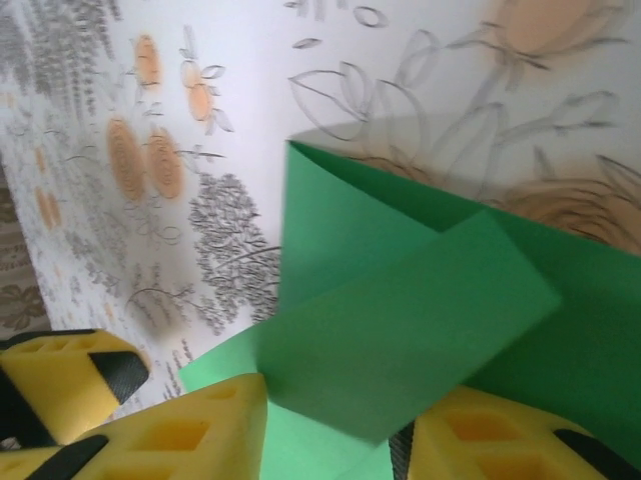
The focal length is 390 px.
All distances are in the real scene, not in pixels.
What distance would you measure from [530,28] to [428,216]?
1.45 inches

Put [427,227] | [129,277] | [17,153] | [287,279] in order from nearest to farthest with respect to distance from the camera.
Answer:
[427,227], [287,279], [129,277], [17,153]

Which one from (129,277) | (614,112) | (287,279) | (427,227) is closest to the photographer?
(614,112)

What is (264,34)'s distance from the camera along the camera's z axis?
101 millimetres

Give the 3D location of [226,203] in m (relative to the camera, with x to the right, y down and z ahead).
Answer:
(-0.033, -0.012, 0.135)

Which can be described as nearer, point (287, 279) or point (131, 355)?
point (287, 279)

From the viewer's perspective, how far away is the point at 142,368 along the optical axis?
17.7 cm

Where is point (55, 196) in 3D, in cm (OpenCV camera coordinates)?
(-20.8, -3.4, 30.0)

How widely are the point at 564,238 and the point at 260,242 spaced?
0.087 meters

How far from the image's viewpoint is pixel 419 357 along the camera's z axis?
0.240 ft

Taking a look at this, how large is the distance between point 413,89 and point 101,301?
288 millimetres

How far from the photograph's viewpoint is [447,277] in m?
0.070

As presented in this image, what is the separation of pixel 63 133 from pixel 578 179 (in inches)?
11.08

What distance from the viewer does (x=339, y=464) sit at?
3.58 inches

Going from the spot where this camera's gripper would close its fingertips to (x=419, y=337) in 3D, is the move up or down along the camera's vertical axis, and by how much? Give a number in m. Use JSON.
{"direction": "up", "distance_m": 0.017}

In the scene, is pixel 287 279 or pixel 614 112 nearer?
pixel 614 112

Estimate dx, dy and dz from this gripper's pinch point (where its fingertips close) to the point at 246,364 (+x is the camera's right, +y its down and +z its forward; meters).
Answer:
(-0.022, -0.002, 0.010)

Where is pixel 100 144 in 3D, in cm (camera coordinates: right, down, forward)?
(-11.8, -5.0, 20.5)

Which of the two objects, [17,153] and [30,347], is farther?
[17,153]

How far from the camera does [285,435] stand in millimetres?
101

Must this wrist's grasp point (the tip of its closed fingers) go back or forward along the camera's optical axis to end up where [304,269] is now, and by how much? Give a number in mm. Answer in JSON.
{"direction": "forward", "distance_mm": 18}

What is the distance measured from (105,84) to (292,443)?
0.576ft

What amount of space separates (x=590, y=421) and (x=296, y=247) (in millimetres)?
76

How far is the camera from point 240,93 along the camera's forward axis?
0.375ft

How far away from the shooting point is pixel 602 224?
61 mm

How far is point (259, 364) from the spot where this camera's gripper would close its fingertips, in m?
0.019

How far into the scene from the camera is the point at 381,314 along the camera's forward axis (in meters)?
0.077
